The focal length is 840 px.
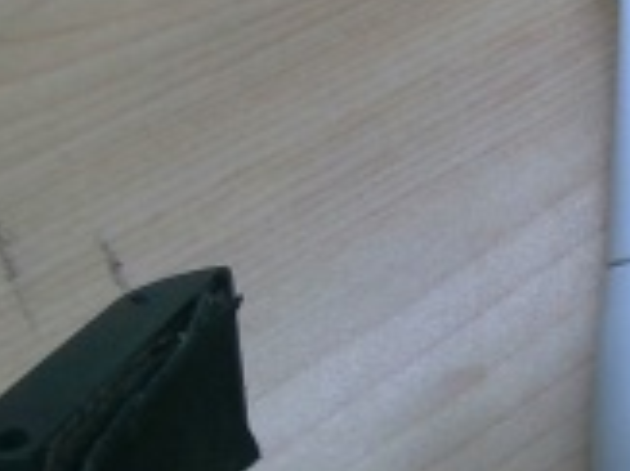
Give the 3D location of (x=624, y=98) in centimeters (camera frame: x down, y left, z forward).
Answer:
(-2.8, -6.3, 16.3)

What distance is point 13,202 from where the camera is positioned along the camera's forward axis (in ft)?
0.67

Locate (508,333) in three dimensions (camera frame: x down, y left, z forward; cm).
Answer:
(2.0, -4.0, 16.9)

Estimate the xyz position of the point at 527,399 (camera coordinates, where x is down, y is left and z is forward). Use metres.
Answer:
(0.033, -0.043, 0.165)

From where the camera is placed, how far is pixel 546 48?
0.590 ft

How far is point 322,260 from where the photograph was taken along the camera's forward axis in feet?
0.60

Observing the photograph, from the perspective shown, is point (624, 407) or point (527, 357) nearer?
point (624, 407)

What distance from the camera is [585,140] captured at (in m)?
0.17

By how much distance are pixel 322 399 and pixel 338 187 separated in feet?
0.15

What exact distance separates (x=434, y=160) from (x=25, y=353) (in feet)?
0.32

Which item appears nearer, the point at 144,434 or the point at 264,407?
the point at 144,434

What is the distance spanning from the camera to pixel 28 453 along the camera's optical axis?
0.07 metres

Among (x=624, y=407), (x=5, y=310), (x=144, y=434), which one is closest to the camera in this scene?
(x=144, y=434)

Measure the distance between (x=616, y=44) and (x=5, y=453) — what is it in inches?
5.97

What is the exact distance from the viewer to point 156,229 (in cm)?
19.4

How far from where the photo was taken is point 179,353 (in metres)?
0.09

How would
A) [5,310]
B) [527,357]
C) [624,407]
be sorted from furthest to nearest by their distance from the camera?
1. [5,310]
2. [527,357]
3. [624,407]

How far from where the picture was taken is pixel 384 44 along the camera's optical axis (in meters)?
0.19

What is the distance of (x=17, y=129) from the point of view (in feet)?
0.68

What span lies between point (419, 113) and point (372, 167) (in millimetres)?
16

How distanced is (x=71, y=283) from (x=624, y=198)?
119 millimetres

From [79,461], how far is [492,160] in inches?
4.95
